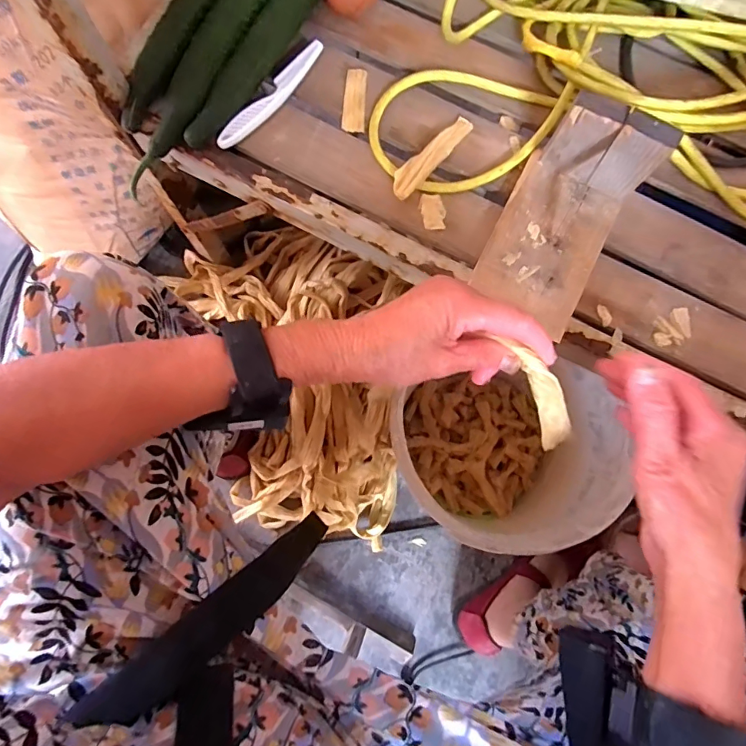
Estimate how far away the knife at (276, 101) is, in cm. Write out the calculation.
Edge pixels: (220, 148), (324, 47)
Real span parallel to the image plane ≈ 13.1 cm
Span in the image = sqrt((324 - 220)^2 + (148 - 47)^2) = 145 px
Focal length ≈ 460 px
Distance from the camera = focal length * real span / span in the image = 460 * 13.1 / 145 = 41.6 cm
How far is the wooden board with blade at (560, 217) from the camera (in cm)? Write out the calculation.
Edge pixels: (628, 108), (513, 303)
Real span parallel to the image plane ≈ 17.6 cm
Span in the image = sqrt((628 - 513)^2 + (303 - 108)^2) = 226 px
Distance from the camera = focal length * real span / span in the image = 460 * 17.6 / 226 = 35.8 cm
